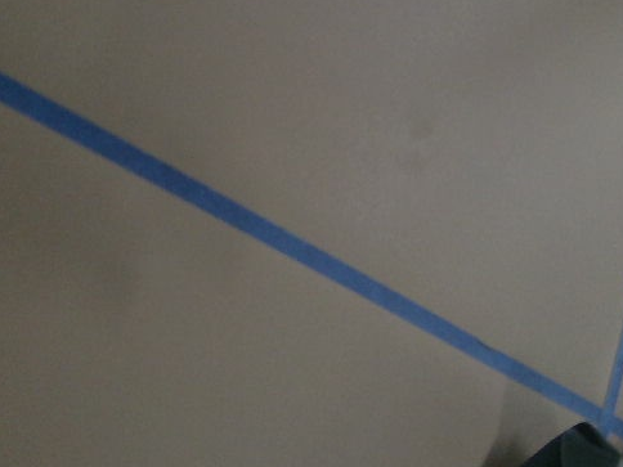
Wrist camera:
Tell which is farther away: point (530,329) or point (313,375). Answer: point (530,329)
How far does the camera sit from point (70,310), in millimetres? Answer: roughly 225 mm
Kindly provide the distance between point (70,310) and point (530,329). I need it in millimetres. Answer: roughly 223 mm
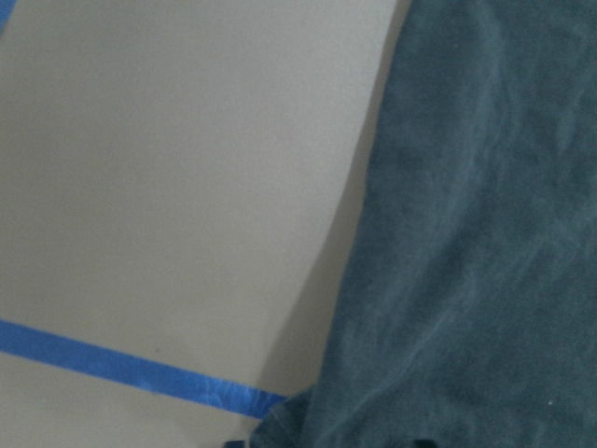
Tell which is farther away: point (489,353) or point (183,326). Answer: point (489,353)
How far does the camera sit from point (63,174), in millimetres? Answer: roughly 149 mm
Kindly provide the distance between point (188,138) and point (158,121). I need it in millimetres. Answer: roughly 12 mm
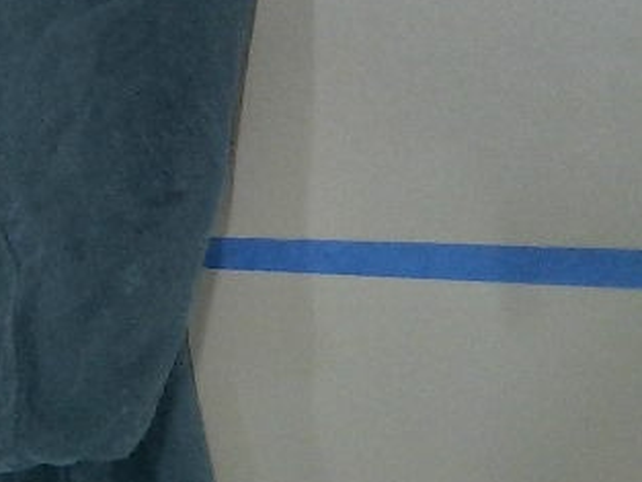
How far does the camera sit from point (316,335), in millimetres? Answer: roughly 273 mm
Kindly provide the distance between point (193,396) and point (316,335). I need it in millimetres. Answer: roughly 43 mm
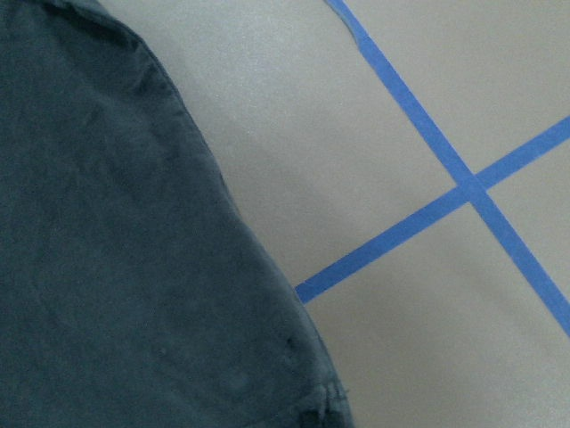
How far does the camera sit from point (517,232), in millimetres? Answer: roughly 210 mm
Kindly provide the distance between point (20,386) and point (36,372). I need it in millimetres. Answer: roughly 10 mm
